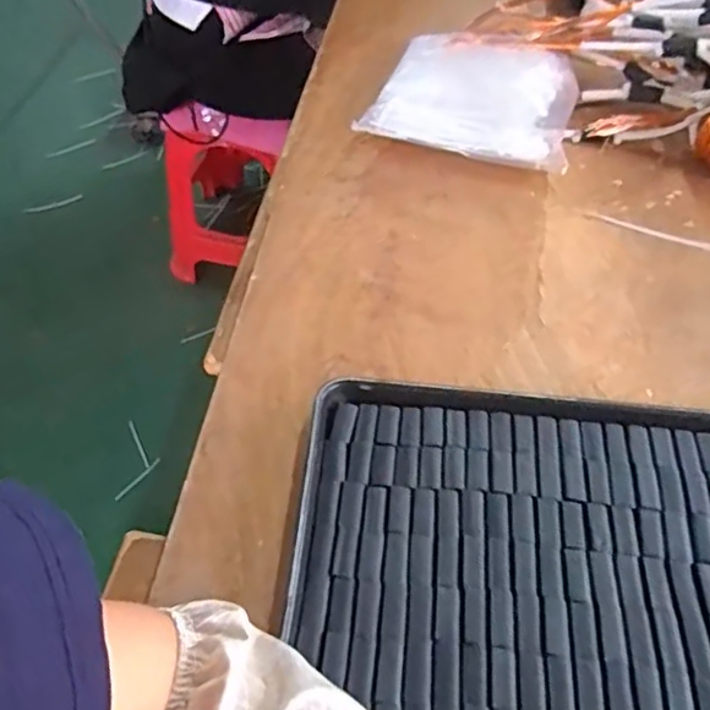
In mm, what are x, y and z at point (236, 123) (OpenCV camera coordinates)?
(-221, -433, 1288)

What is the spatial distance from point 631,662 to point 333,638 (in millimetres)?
162

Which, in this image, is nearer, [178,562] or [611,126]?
[178,562]

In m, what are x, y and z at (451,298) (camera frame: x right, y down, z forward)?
(0.079, -0.048, 0.593)

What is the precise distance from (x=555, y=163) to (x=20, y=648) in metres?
0.629

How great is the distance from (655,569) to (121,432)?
5.137 ft

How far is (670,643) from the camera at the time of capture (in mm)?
408

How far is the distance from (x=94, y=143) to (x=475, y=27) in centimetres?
150.8

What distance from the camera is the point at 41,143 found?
2.008m

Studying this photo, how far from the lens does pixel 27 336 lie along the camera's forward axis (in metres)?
1.661

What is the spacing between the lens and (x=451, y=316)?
22.88 inches

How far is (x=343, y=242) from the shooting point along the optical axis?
638 millimetres

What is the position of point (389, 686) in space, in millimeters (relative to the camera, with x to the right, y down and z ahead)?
(18, 176, 383)

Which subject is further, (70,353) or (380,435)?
(70,353)

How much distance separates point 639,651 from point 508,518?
0.320 ft

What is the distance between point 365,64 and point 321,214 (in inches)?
11.33

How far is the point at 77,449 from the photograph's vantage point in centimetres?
177.0

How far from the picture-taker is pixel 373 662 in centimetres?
39.1

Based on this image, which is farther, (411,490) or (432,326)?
(432,326)

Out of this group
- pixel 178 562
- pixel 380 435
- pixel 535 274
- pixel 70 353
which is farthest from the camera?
pixel 70 353

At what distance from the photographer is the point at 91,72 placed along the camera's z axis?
221.6cm

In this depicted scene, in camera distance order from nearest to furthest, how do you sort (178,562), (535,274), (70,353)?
(178,562)
(535,274)
(70,353)

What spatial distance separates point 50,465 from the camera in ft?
5.764
